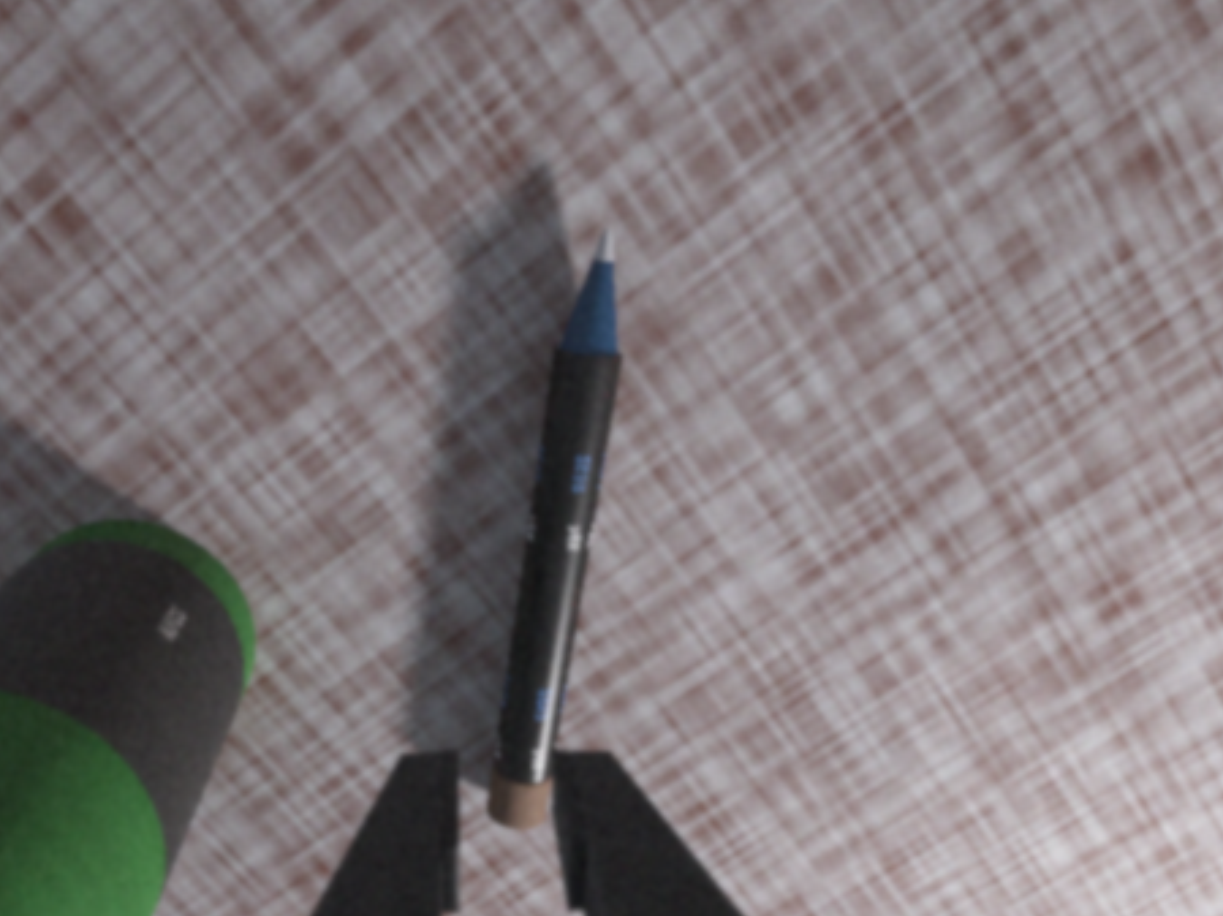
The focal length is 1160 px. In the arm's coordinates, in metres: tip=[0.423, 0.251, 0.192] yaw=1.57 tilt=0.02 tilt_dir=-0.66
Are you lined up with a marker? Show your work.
Marker: pixel (558, 547)
Going straight down, the gripper lands at: (490, 564)
Error right in the picture ≈ 0.014 m
Error up in the picture ≈ 0.008 m
Picture right, in the arm's axes = (cos(yaw), sin(yaw)) = (cos(1.57), sin(1.57)) = (0.001, 1.000)
Picture up, in the arm's axes = (-sin(yaw), cos(yaw)) = (-1.000, 0.001)
Move = error right × picture right + error up × picture up = 0.014 × (0.001, 1.000) + 0.008 × (-1.000, 0.001) = (-0.008, 0.014) m
New position = tip + move = (0.423, 0.251) + (-0.008, 0.014) = (0.415, 0.265) m
Length of the move = √((-0.008)² + 0.014²) = 0.016 m
Lined up (within 0.02 m)? 0.016 < 0.02, so yes
